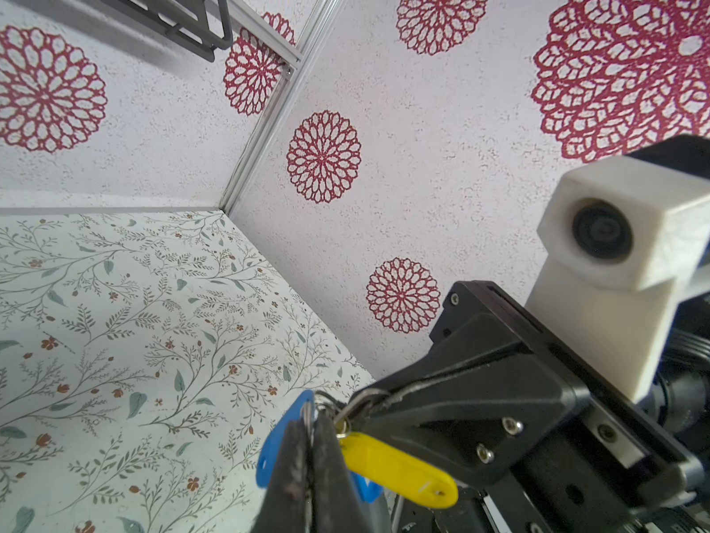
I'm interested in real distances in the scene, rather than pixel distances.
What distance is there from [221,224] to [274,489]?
2.521 ft

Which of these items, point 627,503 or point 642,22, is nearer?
point 627,503

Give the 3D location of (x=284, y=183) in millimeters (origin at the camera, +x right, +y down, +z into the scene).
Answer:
(-200, -215, 796)

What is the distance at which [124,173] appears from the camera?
1.768ft

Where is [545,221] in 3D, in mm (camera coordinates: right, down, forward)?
(69, -16, 124)

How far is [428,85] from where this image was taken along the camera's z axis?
0.645m

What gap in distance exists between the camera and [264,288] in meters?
0.670

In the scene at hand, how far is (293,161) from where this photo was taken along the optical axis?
775 mm

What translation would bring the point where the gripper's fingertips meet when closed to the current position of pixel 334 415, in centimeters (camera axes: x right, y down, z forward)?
(0.7, 0.9, 3.3)

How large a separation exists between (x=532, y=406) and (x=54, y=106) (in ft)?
2.118

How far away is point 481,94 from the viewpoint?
24.36 inches

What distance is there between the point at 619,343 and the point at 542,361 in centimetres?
2.5

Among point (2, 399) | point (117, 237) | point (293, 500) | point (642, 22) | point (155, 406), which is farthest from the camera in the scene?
point (642, 22)

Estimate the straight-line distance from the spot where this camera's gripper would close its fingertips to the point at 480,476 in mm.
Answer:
98

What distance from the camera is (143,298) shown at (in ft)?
1.445

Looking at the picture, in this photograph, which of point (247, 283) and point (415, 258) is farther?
point (415, 258)

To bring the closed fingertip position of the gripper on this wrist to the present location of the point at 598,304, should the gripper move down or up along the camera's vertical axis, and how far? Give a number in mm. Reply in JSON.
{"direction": "up", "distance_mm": 36}

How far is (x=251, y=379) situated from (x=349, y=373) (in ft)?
0.807

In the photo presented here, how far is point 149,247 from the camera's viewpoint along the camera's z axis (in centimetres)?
52.2

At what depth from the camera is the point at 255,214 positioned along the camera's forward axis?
0.844 m

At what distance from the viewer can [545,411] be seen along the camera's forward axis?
0.418ft

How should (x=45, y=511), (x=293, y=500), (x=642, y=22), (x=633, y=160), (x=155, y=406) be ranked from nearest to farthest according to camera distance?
(x=293, y=500), (x=633, y=160), (x=45, y=511), (x=155, y=406), (x=642, y=22)

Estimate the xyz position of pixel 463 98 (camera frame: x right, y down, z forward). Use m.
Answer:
(0.207, -0.313, 0.629)

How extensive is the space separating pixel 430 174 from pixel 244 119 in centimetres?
46.3

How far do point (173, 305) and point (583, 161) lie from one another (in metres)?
0.750

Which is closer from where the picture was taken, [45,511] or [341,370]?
[45,511]

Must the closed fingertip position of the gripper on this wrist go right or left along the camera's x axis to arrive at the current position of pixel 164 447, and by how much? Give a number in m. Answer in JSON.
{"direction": "left", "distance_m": 0.213}
